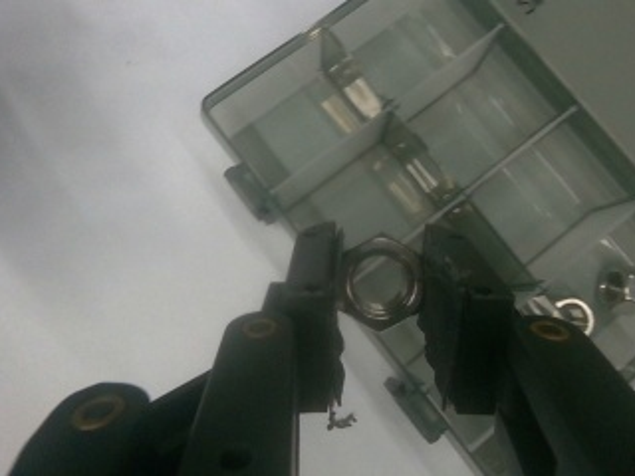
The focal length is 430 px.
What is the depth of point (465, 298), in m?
0.069
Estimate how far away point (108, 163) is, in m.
0.214
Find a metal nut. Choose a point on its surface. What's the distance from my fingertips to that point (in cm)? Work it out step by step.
Where the fingertips would meet: pixel (370, 262), depth: about 11.2 cm
Metal nut: pixel (626, 286), depth: about 20.3 cm
Forward = object depth - fingertip depth = 20.3 - 11.2 = 9.1 cm
Right of the fingertips: about 12.8 cm
Down from the fingertips: about 1.7 cm
Total distance = sqrt(forward^2 + right^2 + down^2) = sqrt(9.1^2 + 12.8^2 + 1.7^2) = 15.8 cm
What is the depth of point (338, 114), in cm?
22.1
